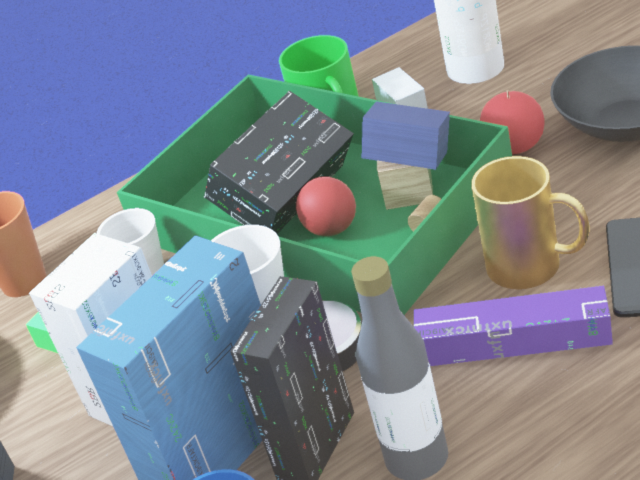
Operator: Now determine: the point at 427,153 or the box at pixel 179,365, which is farther from the camera?
Robot: point at 427,153
Operator: What depth would a depth sensor at the camera report for the point at 49,70, in cm?
Robot: 338.6
Operator: does the bottle at pixel 397,378 exceed 160 cm in distance from the camera
True or false?
Robot: false
Operator: The cup at pixel 18,248 to the box at pixel 179,365, how far, in cm?
Robot: 42.3
